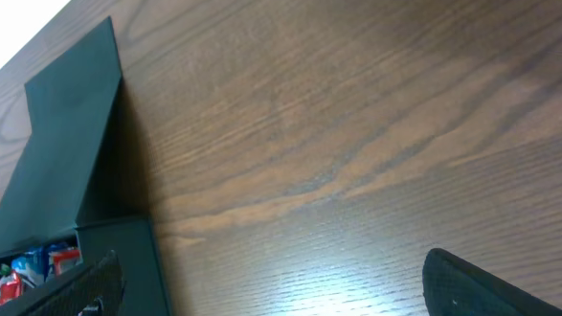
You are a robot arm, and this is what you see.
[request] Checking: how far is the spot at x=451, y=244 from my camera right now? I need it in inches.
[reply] Its depth is about 8.3 in.
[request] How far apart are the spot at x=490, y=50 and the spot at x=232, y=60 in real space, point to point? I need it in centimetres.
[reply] Around 20.0 cm.
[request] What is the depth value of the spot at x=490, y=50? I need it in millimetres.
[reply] The spot at x=490, y=50 sits about 204 mm away.
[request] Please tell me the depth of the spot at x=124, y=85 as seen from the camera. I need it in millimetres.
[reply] Roughly 350 mm from the viewpoint.
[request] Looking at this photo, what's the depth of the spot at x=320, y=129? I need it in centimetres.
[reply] Its depth is about 25.1 cm.
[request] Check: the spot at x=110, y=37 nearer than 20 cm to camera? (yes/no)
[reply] No.
